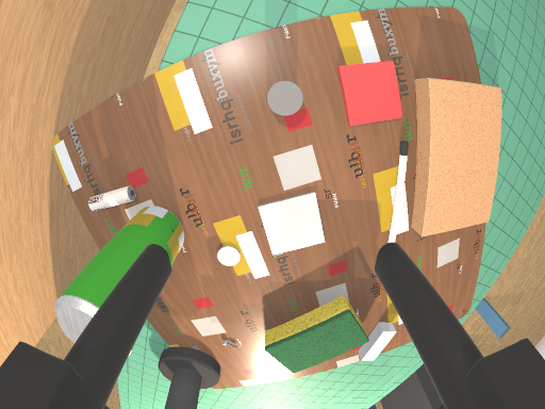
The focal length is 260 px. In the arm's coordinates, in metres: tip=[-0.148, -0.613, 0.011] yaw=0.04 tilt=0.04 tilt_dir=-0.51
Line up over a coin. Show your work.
Coin: at (229, 256)
Where the gripper would land: (268, 192)
Error right in the picture ~ -0.039 m
Error up in the picture ~ -0.063 m
Picture right, in the arm's axes = (cos(yaw), sin(yaw)) = (cos(0.04), sin(0.04)) = (0.999, 0.040)
Picture up, in the arm's axes = (-sin(yaw), cos(yaw)) = (-0.040, 0.999)
Move = error right * picture right + error up * picture up = -0.039 * (0.999, 0.040) + (-0.063) * (-0.040, 0.999) = (-0.036, -0.064) m
New position = tip + move = (-0.148, -0.613) + (-0.036, -0.064) = (-0.184, -0.677) m
Distance to move = sqrt((-0.036)**2 + (-0.064)**2) = 0.073 m
Lined up to begin with (within 0.02 m)? 0.073 >= 0.02, so no
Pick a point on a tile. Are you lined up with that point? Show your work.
Tile: at (292, 223)
Where the gripper would land: (268, 192)
Error right in the picture ~ 0.021 m
Error up in the picture ~ -0.029 m
Picture right, in the arm's axes = (cos(yaw), sin(yaw)) = (cos(0.04), sin(0.04)) = (0.999, 0.040)
Picture up, in the arm's axes = (-sin(yaw), cos(yaw)) = (-0.040, 0.999)
Move = error right * picture right + error up * picture up = 0.021 * (0.999, 0.040) + (-0.029) * (-0.040, 0.999) = (0.022, -0.028) m
New position = tip + move = (-0.148, -0.613) + (0.022, -0.028) = (-0.126, -0.641) m
Distance to move = sqrt(0.022**2 + (-0.028)**2) = 0.036 m
Lined up (within 0.02 m)? 0.036 >= 0.02, so no
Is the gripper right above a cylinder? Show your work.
Cylinder: at (284, 98)
Where the gripper would land: (268, 192)
Error right in the picture ~ 0.011 m
Error up in the picture ~ 0.077 m
Picture right, in the arm's axes = (cos(yaw), sin(yaw)) = (cos(0.04), sin(0.04)) = (0.999, 0.040)
Picture up, in the arm's axes = (-sin(yaw), cos(yaw)) = (-0.040, 0.999)
Move = error right * picture right + error up * picture up = 0.011 * (0.999, 0.040) + 0.077 * (-0.040, 0.999) = (0.008, 0.077) m
New position = tip + move = (-0.148, -0.613) + (0.008, 0.077) = (-0.140, -0.536) m
Distance to move = sqrt(0.008**2 + 0.077**2) = 0.077 m
Lined up (within 0.02 m)? 0.077 >= 0.02, so no
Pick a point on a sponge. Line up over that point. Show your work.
Sponge: at (316, 336)
Where the gripper would land: (268, 192)
Error right in the picture ~ 0.049 m
Error up in the picture ~ -0.153 m
Picture right, in the arm's axes = (cos(yaw), sin(yaw)) = (cos(0.04), sin(0.04)) = (0.999, 0.040)
Picture up, in the arm's axes = (-sin(yaw), cos(yaw)) = (-0.040, 0.999)
Move = error right * picture right + error up * picture up = 0.049 * (0.999, 0.040) + (-0.153) * (-0.040, 0.999) = (0.055, -0.151) m
New position = tip + move = (-0.148, -0.613) + (0.055, -0.151) = (-0.093, -0.764) m
Distance to move = sqrt(0.055**2 + (-0.151)**2) = 0.161 m
Lined up to begin with (within 0.02 m)? 0.161 >= 0.02, so no
